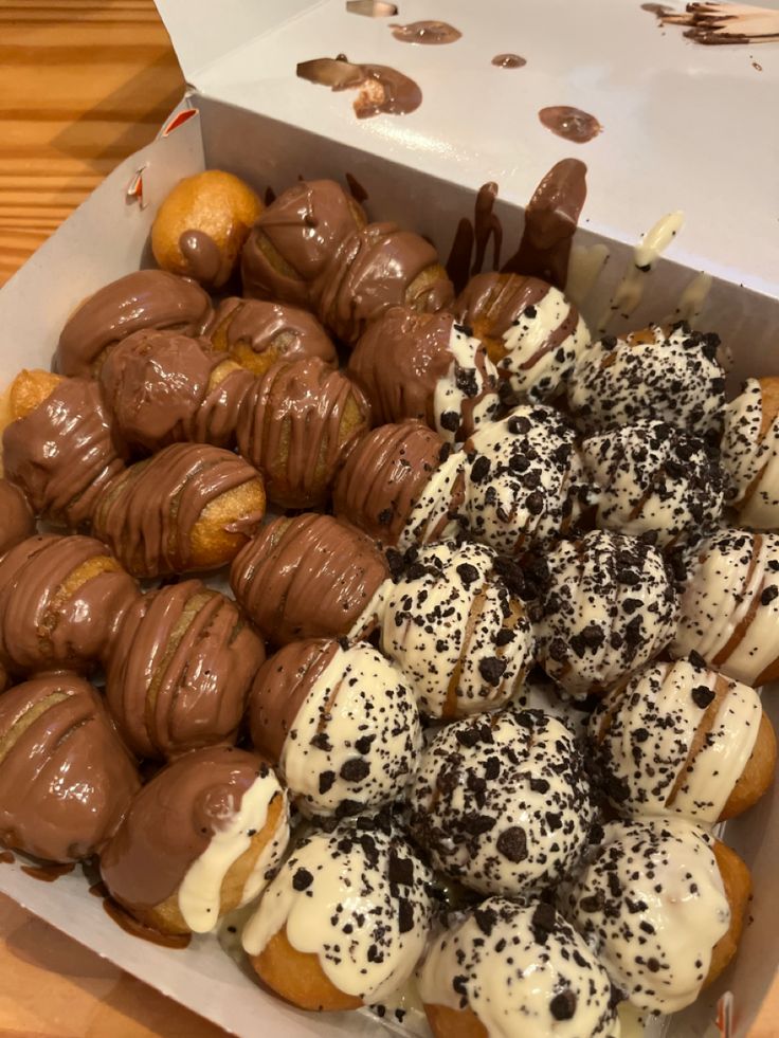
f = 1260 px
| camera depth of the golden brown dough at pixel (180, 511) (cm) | 31.2 |
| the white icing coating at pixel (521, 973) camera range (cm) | 26.0 |
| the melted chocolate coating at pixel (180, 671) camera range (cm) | 29.1 |
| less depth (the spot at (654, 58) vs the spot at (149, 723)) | spot at (149, 723) |
